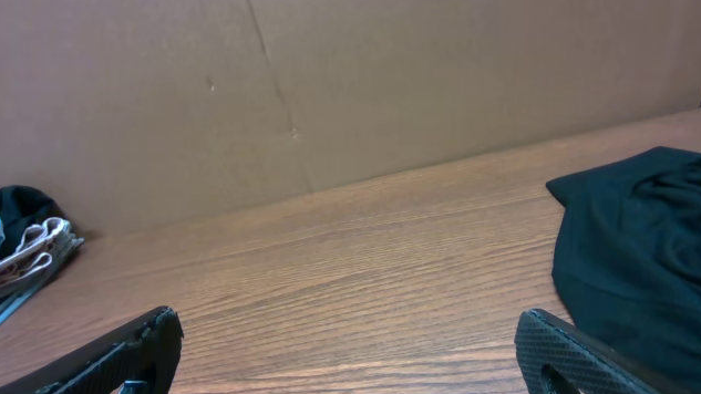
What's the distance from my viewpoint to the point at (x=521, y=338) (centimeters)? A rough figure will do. Roughly 9 centimeters.
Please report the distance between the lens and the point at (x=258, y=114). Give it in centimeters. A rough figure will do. Roughly 58 centimeters.
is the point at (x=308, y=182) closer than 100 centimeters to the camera Yes.
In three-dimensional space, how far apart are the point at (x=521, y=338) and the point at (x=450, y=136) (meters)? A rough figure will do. Roughly 0.54 meters.
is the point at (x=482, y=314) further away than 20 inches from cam No.
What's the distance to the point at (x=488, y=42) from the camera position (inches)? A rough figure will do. Roughly 21 inches.
